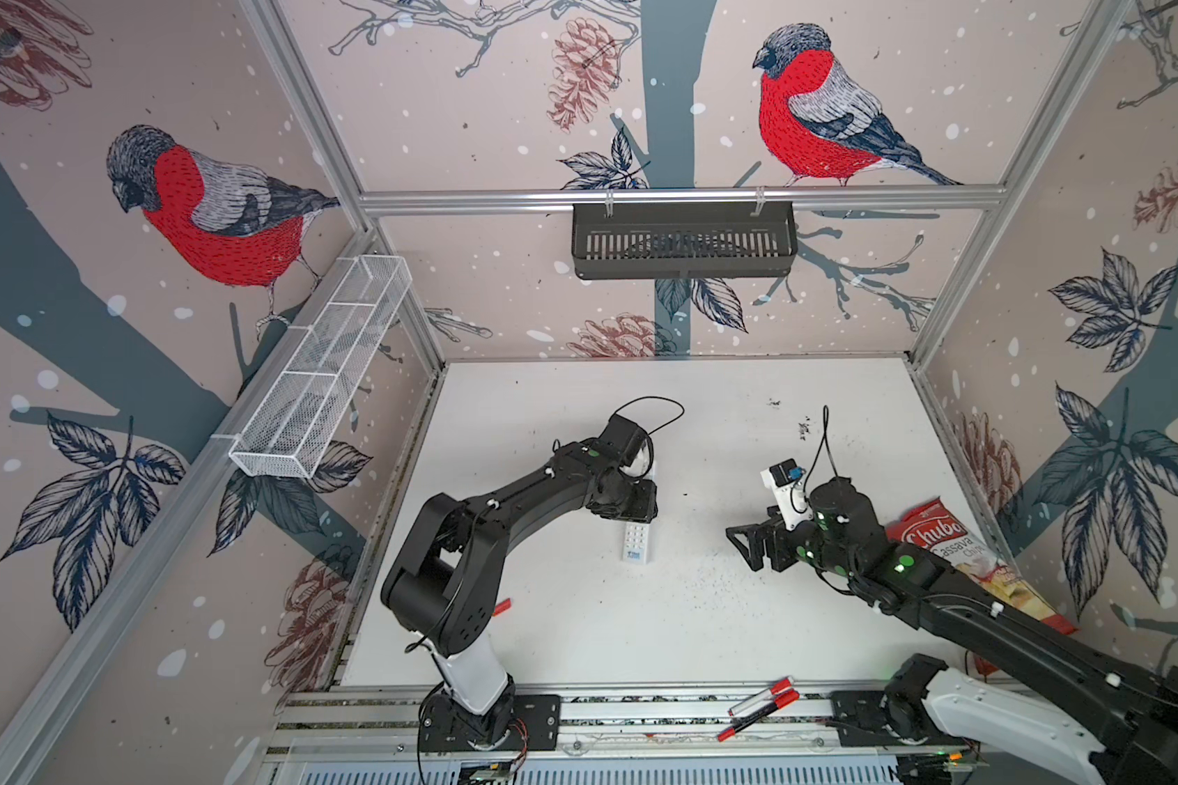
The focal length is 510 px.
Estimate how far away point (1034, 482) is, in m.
0.884
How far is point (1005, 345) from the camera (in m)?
0.957
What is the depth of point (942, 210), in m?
0.996
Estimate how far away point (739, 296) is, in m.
1.175
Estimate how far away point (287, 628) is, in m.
0.786
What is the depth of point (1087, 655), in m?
0.456
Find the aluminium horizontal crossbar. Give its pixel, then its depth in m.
(751, 199), 0.944 m
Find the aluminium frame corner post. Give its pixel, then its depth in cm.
(278, 42), 75.9 cm
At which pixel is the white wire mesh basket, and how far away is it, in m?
(292, 424), 0.732 m
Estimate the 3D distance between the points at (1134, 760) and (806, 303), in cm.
94.0
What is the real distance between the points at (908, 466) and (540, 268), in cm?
88.7
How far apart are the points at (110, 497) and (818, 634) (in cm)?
94.3
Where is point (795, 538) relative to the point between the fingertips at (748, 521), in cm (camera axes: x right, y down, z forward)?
4.4, -0.2, -10.8
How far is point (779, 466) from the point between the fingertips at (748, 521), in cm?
14.2
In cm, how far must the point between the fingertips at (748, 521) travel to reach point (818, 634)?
22.9
